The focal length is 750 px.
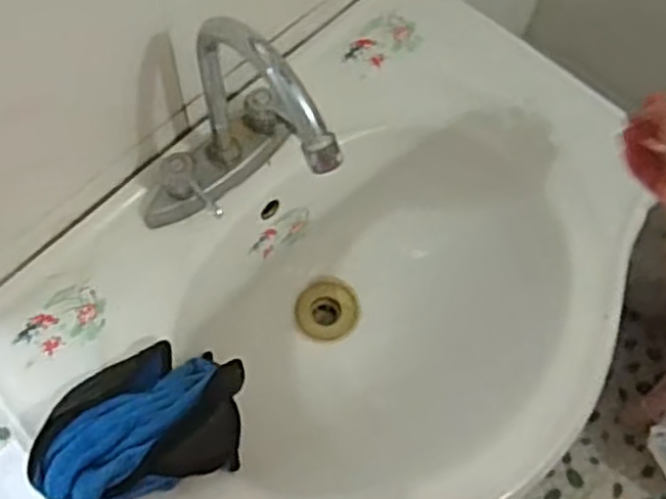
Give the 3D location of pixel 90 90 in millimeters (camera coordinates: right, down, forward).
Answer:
(-198, -130, 584)

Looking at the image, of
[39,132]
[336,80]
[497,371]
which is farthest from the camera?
[336,80]

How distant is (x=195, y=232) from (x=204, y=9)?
20.0 centimetres

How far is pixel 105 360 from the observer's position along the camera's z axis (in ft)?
2.095

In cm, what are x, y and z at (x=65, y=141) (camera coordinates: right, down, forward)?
(-22.7, -9.2, 60.8)

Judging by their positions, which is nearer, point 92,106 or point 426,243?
point 92,106

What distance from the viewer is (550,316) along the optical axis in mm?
702

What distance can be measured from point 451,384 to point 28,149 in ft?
1.379

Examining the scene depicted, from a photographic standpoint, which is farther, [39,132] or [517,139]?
[517,139]

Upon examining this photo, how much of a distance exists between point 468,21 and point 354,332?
0.346 m

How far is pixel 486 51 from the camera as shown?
778mm

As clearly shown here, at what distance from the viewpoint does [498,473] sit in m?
0.617

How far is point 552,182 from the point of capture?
0.728m

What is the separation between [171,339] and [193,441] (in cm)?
9.5

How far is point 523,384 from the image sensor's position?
0.676 meters

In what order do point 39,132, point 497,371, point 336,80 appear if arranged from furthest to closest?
point 336,80, point 497,371, point 39,132

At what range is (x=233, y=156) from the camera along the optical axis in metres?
0.695

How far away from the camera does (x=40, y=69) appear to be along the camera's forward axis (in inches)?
21.11

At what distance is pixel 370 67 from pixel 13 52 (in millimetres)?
377

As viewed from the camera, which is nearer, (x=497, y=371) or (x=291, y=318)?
(x=497, y=371)

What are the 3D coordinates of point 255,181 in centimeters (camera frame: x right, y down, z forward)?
(-7.7, -6.6, 70.9)

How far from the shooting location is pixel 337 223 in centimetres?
81.6

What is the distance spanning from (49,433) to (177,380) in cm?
11.0
